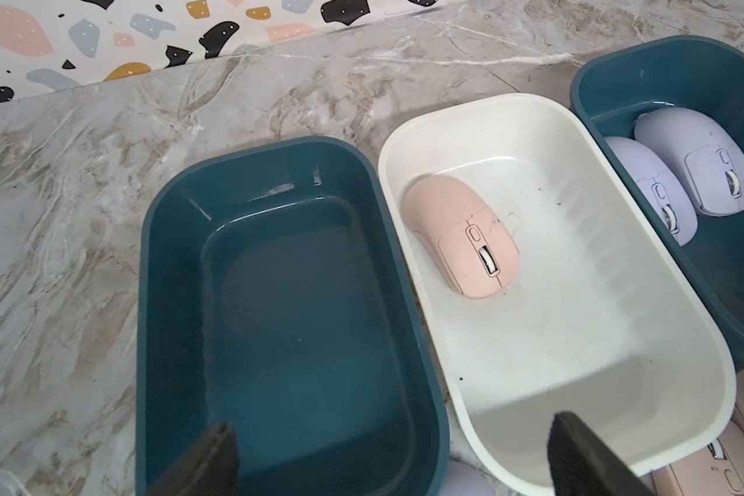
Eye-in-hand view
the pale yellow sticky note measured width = No pale yellow sticky note in this image.
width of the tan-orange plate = Tan-orange plate not visible.
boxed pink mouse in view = Yes.
